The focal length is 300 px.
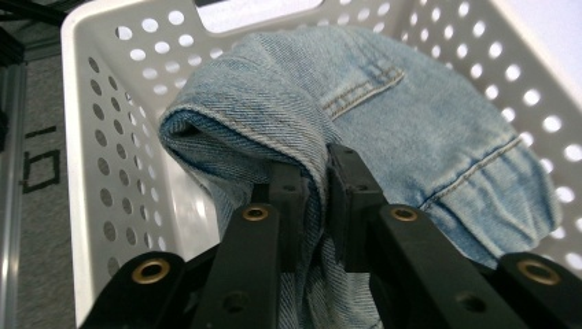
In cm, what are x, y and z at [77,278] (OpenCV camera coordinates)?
(-7.2, 3.9, 10.0)

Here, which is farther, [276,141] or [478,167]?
[478,167]

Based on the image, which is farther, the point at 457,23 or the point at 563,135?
the point at 457,23

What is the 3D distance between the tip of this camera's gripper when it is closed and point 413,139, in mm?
64

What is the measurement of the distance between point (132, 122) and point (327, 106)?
0.117 m

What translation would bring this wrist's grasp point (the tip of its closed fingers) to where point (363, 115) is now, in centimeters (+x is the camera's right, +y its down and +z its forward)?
(2.8, -3.3, 4.3)

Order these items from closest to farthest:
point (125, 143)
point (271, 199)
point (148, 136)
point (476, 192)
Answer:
point (271, 199) → point (476, 192) → point (125, 143) → point (148, 136)

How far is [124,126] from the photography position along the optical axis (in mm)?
163

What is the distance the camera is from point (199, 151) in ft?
0.351

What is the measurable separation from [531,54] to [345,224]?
0.411ft

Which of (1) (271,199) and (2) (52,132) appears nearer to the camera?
(1) (271,199)

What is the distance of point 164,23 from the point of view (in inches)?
6.50

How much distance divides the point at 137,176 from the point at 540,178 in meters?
0.193

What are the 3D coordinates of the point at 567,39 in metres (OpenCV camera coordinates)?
(0.220, -0.100, 0.237)

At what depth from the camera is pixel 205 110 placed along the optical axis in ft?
0.306

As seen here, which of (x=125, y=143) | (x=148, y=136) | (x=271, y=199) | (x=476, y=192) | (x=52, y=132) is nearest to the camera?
(x=271, y=199)

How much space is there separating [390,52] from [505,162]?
3.18 inches

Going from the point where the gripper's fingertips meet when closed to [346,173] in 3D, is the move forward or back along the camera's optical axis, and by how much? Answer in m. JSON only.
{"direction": "back", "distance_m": 0.023}

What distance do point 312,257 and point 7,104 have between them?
1.736 metres

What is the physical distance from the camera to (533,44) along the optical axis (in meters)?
0.133

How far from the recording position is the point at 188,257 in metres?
0.182

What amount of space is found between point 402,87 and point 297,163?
3.75 inches

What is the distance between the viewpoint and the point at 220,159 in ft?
0.358

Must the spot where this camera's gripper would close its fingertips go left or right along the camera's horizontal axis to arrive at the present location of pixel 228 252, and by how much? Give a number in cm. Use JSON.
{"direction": "left", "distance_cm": 2.2}

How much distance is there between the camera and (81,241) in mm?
105

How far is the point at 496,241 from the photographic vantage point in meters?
0.125

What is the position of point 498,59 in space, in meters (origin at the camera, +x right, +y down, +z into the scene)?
(0.105, -0.053, 0.150)
